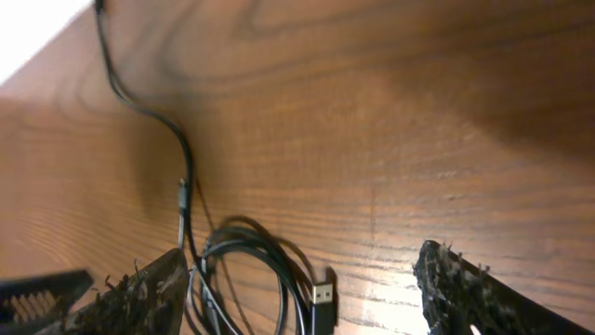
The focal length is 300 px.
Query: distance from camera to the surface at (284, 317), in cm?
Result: roughly 21.6 cm
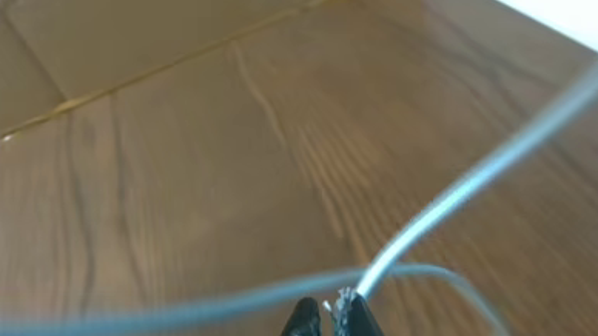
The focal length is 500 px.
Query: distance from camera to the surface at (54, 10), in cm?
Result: roughly 69.7 cm
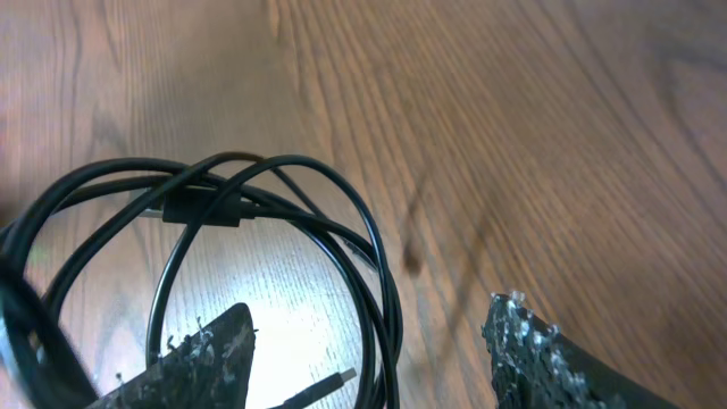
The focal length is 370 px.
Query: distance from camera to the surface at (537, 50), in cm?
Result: roughly 28.2 cm
